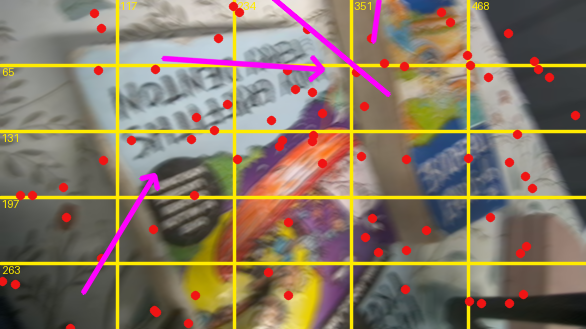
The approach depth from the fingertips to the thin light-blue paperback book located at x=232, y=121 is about 5.5 cm.
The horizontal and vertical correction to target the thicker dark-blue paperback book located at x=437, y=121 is 12.1 cm to the right and 2.7 cm up.
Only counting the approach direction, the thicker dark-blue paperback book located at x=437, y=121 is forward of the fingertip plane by 11.7 cm.
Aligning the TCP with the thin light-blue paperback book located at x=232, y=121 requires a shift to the left.
